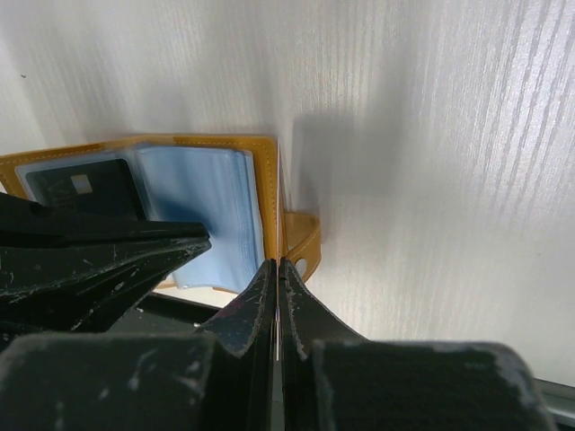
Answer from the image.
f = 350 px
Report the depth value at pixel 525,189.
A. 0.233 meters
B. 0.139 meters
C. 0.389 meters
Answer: B. 0.139 meters
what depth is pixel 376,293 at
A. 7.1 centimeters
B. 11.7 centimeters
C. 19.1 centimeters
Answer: C. 19.1 centimeters
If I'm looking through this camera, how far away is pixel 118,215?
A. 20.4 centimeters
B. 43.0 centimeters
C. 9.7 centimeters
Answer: A. 20.4 centimeters
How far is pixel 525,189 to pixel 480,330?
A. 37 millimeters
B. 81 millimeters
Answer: B. 81 millimeters
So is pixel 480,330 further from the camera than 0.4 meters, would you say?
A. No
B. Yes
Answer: A. No
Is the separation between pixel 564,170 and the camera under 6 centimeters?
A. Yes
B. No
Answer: B. No
